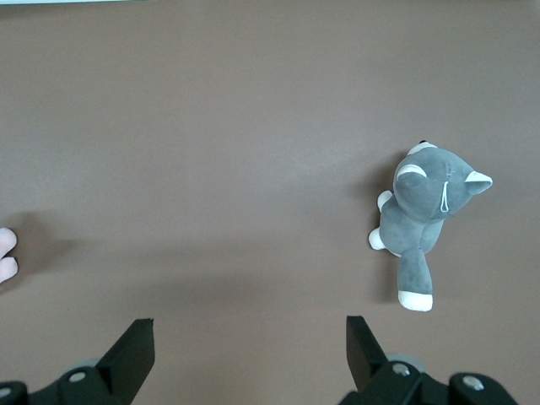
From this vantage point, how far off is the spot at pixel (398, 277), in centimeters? about 54.5 cm
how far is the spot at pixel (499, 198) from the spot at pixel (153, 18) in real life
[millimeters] about 742 mm
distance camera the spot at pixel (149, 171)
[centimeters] about 61.4 cm
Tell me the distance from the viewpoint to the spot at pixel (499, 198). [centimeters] about 62.1 cm
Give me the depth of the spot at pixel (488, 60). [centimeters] about 61.2 cm
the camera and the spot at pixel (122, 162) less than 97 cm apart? yes
